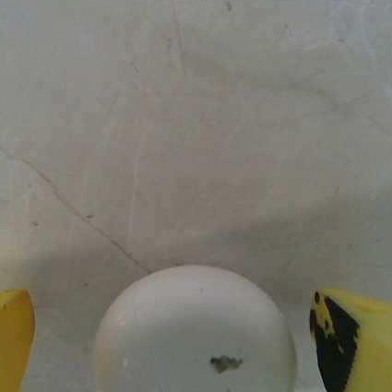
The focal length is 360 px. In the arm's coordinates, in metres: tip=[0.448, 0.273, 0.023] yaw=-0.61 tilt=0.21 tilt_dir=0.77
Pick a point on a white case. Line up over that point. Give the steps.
White case: at (193, 327)
Where the gripper would land: (171, 308)
Error right in the image: about 0.004 m
Error up in the image: about 0.006 m (measured in the arm's xy plane; from this camera angle, the point appears below the landing spot)
Image right, in the arm's axes = (cos(yaw), sin(yaw)) = (cos(-0.61), sin(-0.61)) = (0.820, -0.573)
Image up, in the arm's axes = (-sin(yaw), cos(yaw)) = (0.573, 0.820)
Move = error right * image right + error up * image up = 0.004 * (0.820, -0.573) + 0.006 * (0.573, 0.820) = (0.007, 0.003) m
New position = tip + move = (0.448, 0.273) + (0.007, 0.003) = (0.455, 0.276) m
Distance to move = sqrt(0.007^2 + 0.003^2) = 0.008 m
Lined up already (within 0.02 m)? 0.008 < 0.02, so yes
